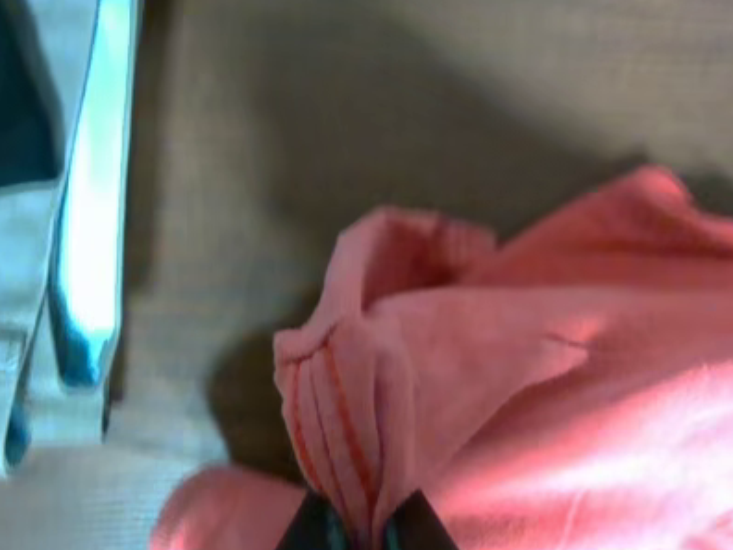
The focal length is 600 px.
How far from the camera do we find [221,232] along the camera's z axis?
241 millimetres

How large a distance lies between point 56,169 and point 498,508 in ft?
0.630

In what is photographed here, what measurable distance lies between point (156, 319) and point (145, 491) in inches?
2.73

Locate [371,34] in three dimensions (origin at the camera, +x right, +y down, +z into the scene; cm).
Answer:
(0.2, -9.9, 24.9)

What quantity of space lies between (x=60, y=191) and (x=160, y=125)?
67 mm

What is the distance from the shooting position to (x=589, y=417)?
0.230 meters

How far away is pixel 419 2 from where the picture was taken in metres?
0.251

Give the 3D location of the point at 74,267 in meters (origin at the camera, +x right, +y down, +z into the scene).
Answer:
(-0.091, -0.002, 0.187)

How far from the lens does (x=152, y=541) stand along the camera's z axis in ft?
0.771

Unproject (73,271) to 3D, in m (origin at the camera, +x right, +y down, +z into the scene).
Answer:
(-0.092, -0.001, 0.187)

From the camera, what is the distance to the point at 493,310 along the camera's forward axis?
0.236 m

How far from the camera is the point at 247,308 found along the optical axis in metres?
0.242

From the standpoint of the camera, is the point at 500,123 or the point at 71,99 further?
the point at 500,123

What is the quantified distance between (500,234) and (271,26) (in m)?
0.127

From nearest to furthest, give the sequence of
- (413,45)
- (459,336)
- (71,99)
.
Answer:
(71,99)
(459,336)
(413,45)

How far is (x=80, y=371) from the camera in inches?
7.42

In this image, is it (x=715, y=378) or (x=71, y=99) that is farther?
(x=715, y=378)

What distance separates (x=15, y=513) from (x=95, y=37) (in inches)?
7.15

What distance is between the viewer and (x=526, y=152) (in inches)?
10.14

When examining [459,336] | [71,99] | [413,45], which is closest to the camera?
[71,99]

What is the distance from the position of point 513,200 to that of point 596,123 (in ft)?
0.167

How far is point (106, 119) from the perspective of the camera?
18.3 centimetres

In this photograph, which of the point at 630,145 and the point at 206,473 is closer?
the point at 206,473
